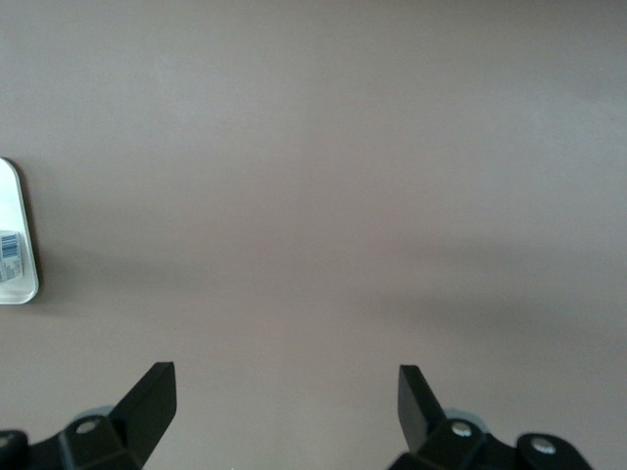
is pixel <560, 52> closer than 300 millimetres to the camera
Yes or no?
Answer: no
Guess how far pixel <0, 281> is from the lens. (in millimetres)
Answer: 533 millimetres
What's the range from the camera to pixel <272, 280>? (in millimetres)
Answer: 545 millimetres
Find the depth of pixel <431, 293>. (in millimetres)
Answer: 534 millimetres
